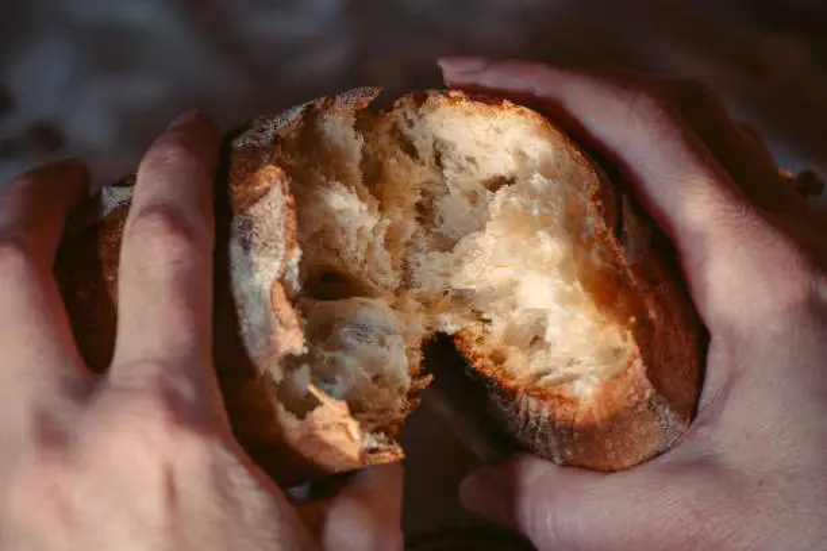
**Question:** How far is the bread loaf from me, looking through this camera?
**Answer:** 30.5 cm

